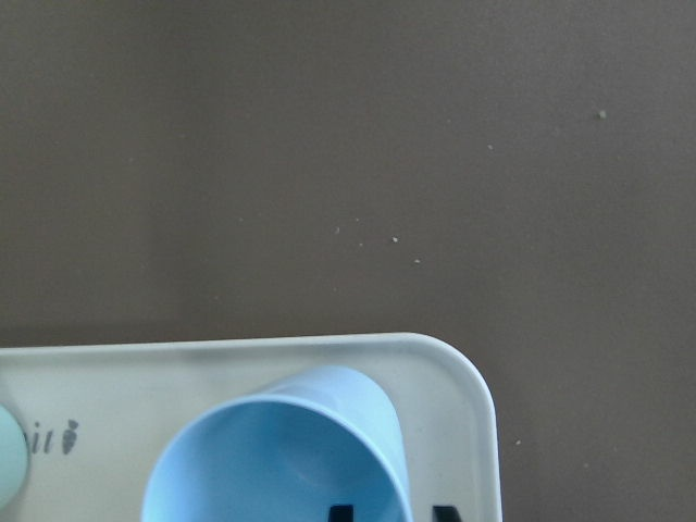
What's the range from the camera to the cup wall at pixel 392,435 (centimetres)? 21.0
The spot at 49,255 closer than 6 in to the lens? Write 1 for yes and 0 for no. 0
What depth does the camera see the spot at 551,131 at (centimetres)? 21.5
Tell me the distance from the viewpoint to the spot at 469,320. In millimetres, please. 222
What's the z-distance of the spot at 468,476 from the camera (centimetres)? 22.0
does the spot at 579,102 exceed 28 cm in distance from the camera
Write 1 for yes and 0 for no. 0
